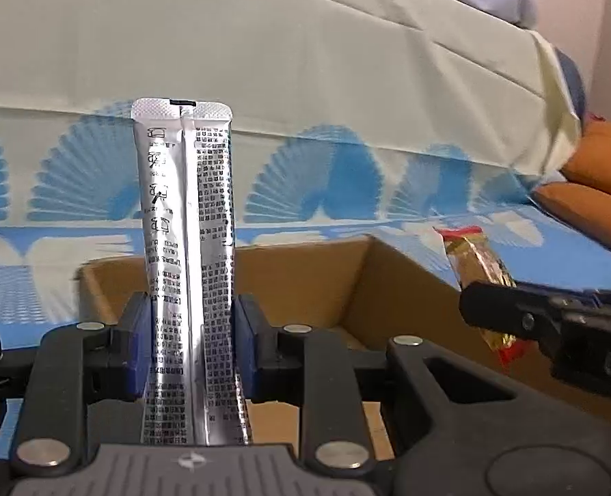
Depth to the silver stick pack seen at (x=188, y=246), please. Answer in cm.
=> Roughly 16.0 cm.
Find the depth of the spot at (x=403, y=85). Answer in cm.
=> Roughly 84.2 cm.
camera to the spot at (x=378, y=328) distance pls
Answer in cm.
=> Roughly 48.4 cm.
